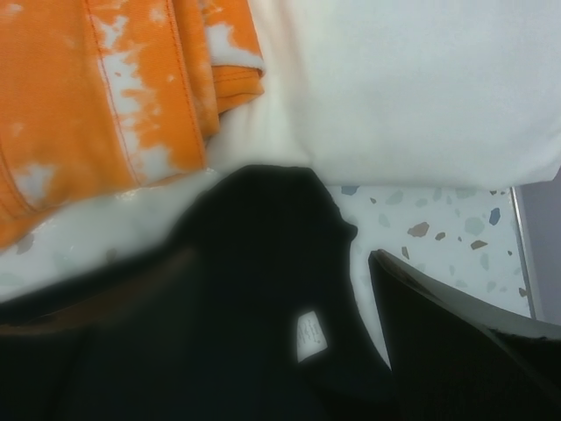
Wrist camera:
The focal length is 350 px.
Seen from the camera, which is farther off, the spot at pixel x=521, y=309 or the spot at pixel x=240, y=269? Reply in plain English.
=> From the camera's viewpoint, the farther of the spot at pixel x=521, y=309 and the spot at pixel x=240, y=269 is the spot at pixel x=521, y=309.
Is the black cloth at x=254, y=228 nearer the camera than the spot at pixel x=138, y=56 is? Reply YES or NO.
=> NO.
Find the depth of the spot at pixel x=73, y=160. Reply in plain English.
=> The z-distance from the camera to the spot at pixel x=73, y=160 is 168 mm.
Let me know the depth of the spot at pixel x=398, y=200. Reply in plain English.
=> Along the camera's viewing axis, the spot at pixel x=398, y=200 is 276 mm out.
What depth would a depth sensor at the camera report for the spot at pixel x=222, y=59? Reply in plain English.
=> The spot at pixel x=222, y=59 is at a depth of 190 mm.
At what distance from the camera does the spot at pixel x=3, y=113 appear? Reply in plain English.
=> Measured from the camera, the spot at pixel x=3, y=113 is 153 mm away.
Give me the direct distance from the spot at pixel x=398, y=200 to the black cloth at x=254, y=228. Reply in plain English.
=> distance from the spot at pixel x=398, y=200 to the black cloth at x=254, y=228 is roughly 120 mm
